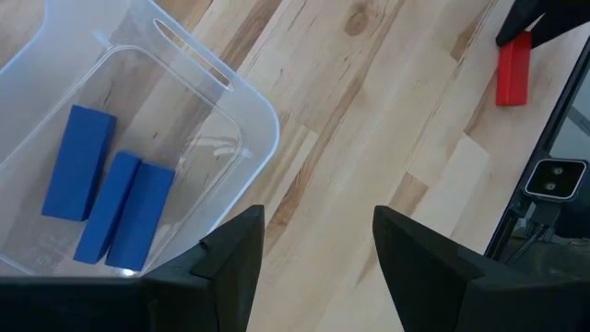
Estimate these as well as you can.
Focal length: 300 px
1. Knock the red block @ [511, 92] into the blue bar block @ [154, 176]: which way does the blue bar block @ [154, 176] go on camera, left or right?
Left.
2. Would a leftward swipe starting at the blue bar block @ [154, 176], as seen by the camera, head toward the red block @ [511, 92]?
No.
